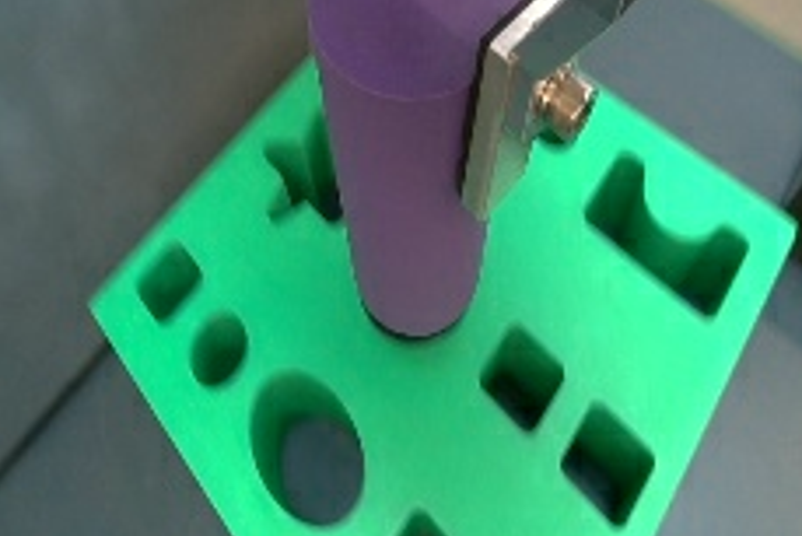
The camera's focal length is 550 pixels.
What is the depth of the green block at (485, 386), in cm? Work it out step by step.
True span ≈ 23.8 cm
Opposite edges: (158, 227), (681, 482)
Apparent span = √((681 - 158)² + (482 - 227)²) = 582 px
Distance from the camera = focal length × true span / apparent span = 550 × 23.8 / 582 = 22.5 cm
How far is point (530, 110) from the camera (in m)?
0.108
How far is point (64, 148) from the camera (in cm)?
27.8
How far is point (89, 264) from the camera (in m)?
0.289
